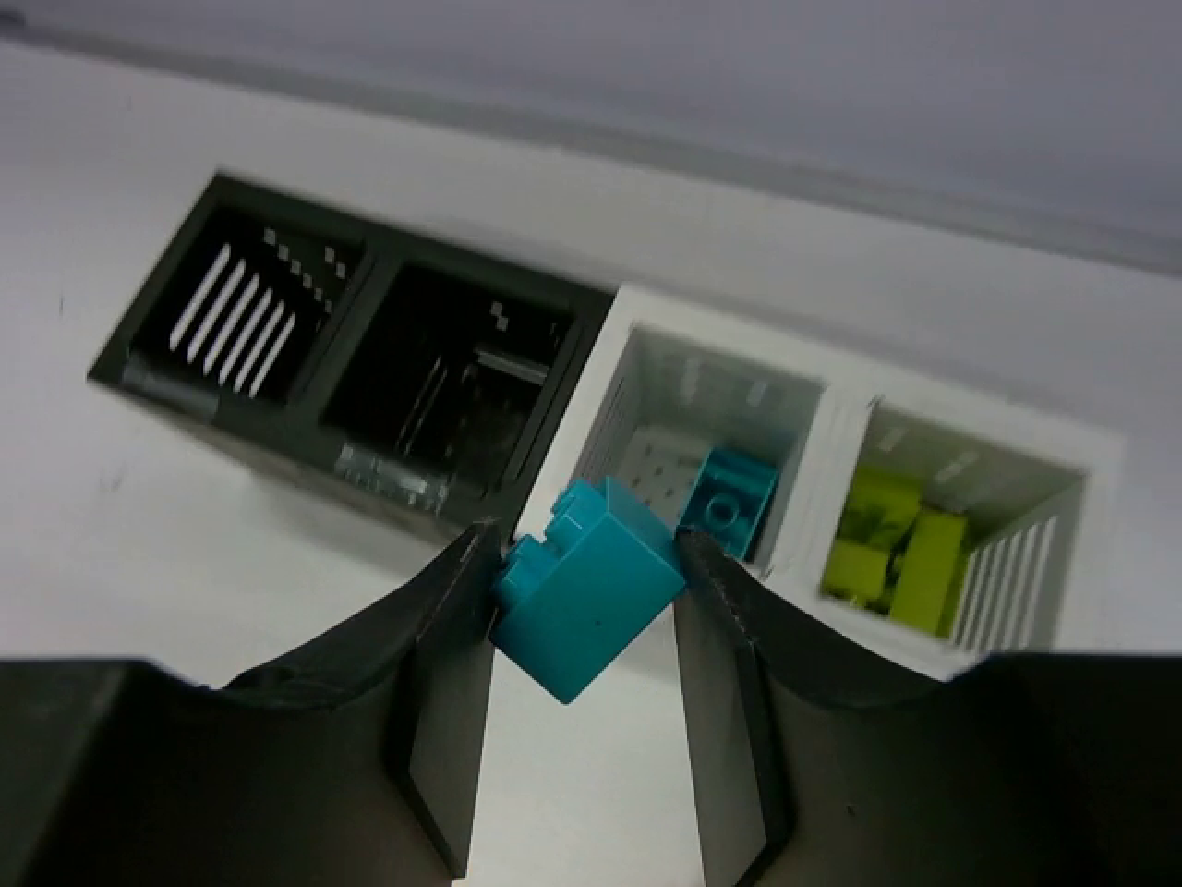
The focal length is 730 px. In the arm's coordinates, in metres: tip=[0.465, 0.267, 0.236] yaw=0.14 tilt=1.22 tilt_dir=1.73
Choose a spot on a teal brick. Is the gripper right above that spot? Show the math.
Teal brick: at (582, 608)
Spot straight below the gripper: (584, 542)
Offset right in the image ≈ 0.001 m
Offset up in the image ≈ -0.015 m
Image right, in the arm's axes = (cos(yaw), sin(yaw)) = (cos(0.14), sin(0.14)) = (0.990, 0.140)
Image up, in the arm's axes = (-sin(yaw), cos(yaw)) = (-0.140, 0.990)
Move = offset right * image right + offset up * image up = 0.001 * (0.990, 0.140) + (-0.015) * (-0.140, 0.990) = (0.003, -0.015) m
New position = tip + move = (0.465, 0.267) + (0.003, -0.015) = (0.468, 0.252) m
Length of the move = sqrt(0.003^2 + (-0.015)^2) = 0.015 m
Lined up (within 0.02 m)? 0.015 < 0.02, so yes
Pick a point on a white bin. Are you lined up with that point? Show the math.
White bin: at (649, 416)
Spot straight below the gripper: (584, 542)
Offset right in the image ≈ 0.017 m
Offset up in the image ≈ 0.107 m
Image right, in the arm's axes = (cos(yaw), sin(yaw)) = (cos(0.14), sin(0.14)) = (0.990, 0.140)
Image up, in the arm's axes = (-sin(yaw), cos(yaw)) = (-0.140, 0.990)
Move = offset right * image right + offset up * image up = 0.017 * (0.990, 0.140) + 0.107 * (-0.140, 0.990) = (0.002, 0.108) m
New position = tip + move = (0.465, 0.267) + (0.002, 0.108) = (0.467, 0.375) m
Length of the move = sqrt(0.002^2 + 0.108^2) = 0.108 m
Lined up (within 0.02 m)? 0.108 >= 0.02, so no
